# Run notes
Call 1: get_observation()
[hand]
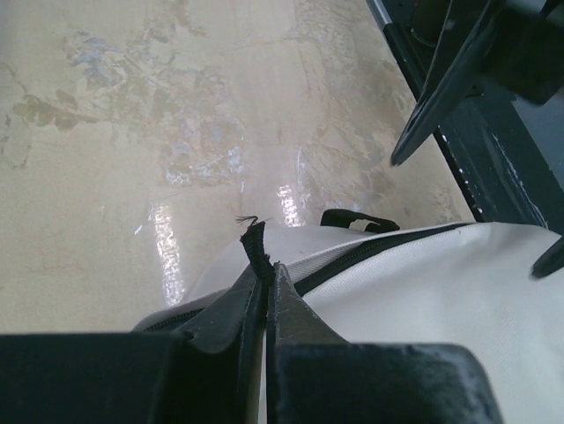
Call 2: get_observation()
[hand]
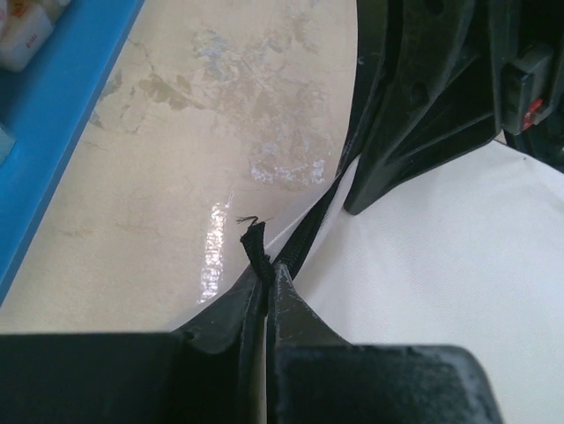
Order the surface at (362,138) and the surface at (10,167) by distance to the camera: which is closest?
surface at (362,138)
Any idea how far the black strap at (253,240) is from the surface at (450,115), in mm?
98
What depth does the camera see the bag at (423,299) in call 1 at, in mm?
204
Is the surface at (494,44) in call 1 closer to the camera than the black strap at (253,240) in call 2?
no
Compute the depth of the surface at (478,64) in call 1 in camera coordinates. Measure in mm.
182
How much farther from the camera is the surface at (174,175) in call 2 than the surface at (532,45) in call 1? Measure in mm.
152
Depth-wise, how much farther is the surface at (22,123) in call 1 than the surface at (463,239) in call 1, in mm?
116
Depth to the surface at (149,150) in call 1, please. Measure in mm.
325
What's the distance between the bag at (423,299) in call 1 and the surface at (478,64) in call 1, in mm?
134
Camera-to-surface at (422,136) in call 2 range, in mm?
150
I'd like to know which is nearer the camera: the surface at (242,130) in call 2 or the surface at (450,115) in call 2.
surface at (450,115) in call 2
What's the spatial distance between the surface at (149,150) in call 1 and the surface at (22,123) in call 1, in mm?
117
